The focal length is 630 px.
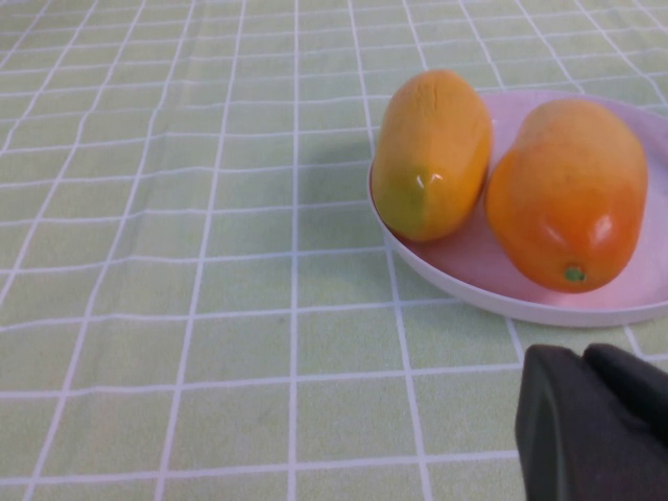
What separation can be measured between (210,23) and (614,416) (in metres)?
0.54

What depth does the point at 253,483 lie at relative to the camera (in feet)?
0.77

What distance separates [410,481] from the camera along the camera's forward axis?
231mm

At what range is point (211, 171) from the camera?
0.39 metres

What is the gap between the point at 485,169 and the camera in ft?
0.99

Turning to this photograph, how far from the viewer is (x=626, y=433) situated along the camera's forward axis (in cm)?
8.3

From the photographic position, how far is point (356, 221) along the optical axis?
34.3 cm

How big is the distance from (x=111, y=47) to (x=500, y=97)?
12.82 inches

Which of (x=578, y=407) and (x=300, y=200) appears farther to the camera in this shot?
(x=300, y=200)

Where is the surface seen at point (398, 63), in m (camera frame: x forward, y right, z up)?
(0.480, 0.051, 0.152)

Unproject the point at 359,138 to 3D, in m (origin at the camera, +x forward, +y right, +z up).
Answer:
(0.406, 0.019, 0.081)

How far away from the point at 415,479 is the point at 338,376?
55 mm

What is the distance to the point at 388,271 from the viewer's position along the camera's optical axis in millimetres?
312

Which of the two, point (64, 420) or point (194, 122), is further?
point (194, 122)

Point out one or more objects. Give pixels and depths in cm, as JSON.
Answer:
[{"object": "pink plate", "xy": [492, 296], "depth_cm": 27.1}]

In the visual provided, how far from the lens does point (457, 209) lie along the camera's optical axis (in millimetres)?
284

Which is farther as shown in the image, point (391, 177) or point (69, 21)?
point (69, 21)

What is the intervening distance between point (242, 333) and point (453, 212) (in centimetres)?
11.0
